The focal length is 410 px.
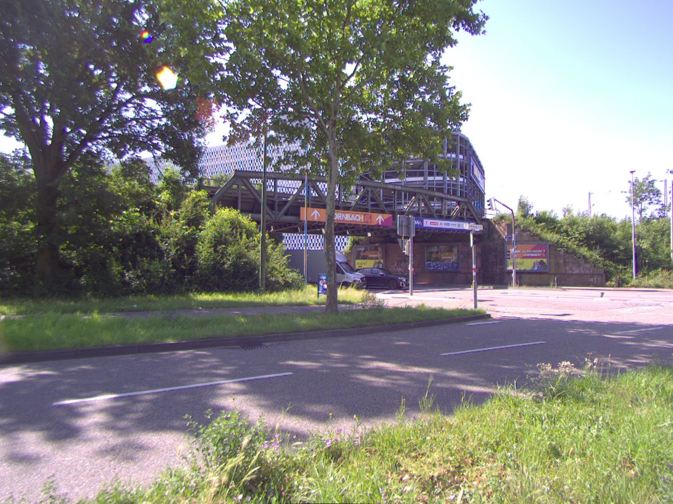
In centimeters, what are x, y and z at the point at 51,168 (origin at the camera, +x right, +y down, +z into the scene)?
(-1211, -343, 1746)

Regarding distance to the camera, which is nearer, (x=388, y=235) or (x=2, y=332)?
(x=2, y=332)

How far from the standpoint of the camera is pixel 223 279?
67.6 feet

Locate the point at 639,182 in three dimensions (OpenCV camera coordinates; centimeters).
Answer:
(3501, -770, 4834)

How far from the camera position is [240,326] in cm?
958

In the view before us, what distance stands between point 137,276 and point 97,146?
648cm

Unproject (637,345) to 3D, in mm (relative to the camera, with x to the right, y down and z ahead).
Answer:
(5938, 1781, 8253)

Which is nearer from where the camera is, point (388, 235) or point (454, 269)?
point (454, 269)

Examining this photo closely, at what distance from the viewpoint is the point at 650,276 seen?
37.4 metres

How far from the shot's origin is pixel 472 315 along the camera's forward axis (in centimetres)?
1388

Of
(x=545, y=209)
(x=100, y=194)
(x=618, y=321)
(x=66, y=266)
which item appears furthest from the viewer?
(x=545, y=209)

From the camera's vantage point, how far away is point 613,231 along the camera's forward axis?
133 ft

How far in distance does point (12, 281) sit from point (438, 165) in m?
16.9

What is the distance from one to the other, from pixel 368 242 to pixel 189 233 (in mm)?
28490

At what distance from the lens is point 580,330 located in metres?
10.4

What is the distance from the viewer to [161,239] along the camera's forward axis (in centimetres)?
2196

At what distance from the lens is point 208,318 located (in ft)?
36.9

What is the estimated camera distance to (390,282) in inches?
1260

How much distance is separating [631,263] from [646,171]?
14.5m

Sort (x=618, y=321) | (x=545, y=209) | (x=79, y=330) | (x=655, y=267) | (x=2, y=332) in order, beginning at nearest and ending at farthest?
(x=2, y=332), (x=79, y=330), (x=618, y=321), (x=655, y=267), (x=545, y=209)

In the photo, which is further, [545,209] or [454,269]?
[545,209]

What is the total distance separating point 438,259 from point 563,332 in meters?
35.0

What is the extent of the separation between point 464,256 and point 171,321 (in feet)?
122
